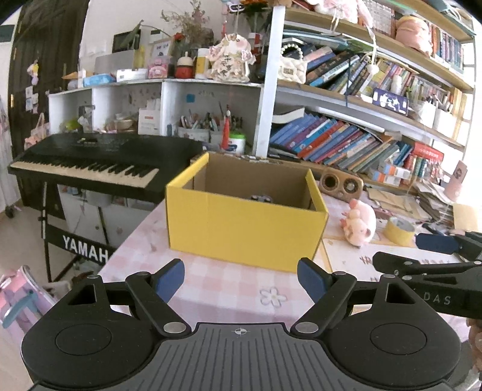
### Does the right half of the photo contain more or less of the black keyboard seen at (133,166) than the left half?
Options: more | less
less

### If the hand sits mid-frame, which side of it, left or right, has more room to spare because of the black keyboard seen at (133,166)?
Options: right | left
right

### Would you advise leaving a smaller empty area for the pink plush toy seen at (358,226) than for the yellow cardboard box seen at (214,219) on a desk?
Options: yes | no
yes

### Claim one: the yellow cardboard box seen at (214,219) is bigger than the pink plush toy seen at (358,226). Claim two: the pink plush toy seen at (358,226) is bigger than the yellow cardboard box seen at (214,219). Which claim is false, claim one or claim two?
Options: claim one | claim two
claim two

